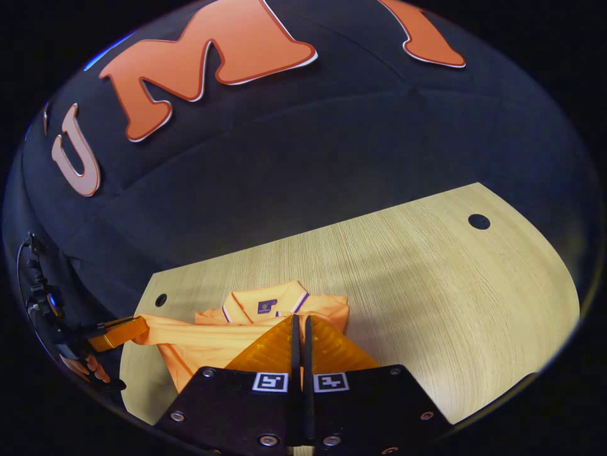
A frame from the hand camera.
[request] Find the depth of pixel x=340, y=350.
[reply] around 9.1 cm
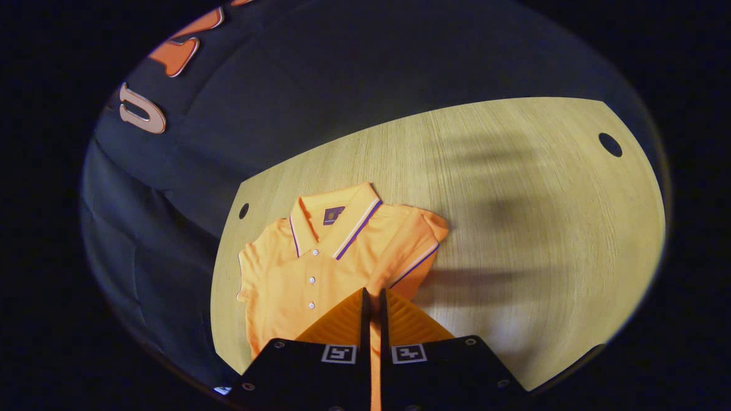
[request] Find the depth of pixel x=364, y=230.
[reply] around 27.1 cm
